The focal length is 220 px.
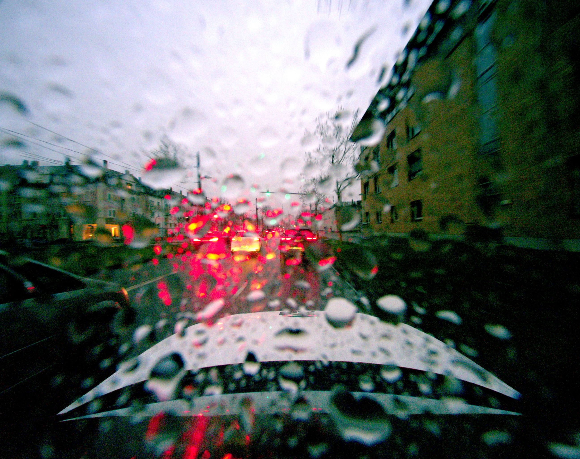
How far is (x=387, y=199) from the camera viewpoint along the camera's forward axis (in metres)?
22.0

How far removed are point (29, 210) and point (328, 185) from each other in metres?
63.4

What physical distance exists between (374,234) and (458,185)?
13.9m

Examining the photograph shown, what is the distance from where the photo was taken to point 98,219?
149 feet

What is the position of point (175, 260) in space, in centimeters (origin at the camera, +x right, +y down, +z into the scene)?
(-608, 165, 1116)

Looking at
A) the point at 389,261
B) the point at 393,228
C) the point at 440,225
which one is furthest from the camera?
the point at 393,228

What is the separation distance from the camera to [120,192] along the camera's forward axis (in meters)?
50.8

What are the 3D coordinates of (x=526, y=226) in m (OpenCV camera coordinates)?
(9.57, -0.06, 8.93)

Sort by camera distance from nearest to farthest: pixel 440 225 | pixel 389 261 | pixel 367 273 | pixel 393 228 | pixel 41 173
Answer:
pixel 367 273 → pixel 389 261 → pixel 440 225 → pixel 393 228 → pixel 41 173

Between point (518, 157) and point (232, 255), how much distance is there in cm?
1376

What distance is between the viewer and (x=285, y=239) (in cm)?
967

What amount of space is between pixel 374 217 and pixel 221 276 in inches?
786

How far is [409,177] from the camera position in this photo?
58.7ft

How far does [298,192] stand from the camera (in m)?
28.6

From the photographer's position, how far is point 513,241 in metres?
9.44

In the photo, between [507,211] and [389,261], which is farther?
[507,211]

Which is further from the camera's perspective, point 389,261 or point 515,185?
point 515,185

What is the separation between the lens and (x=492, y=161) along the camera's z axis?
12.0 metres

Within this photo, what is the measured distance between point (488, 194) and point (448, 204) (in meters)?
1.84

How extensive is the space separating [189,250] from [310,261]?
8.95m

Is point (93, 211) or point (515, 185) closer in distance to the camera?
point (515, 185)

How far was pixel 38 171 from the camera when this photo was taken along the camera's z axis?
149 feet

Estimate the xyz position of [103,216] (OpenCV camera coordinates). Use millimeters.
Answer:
(-40566, -2531, 46249)
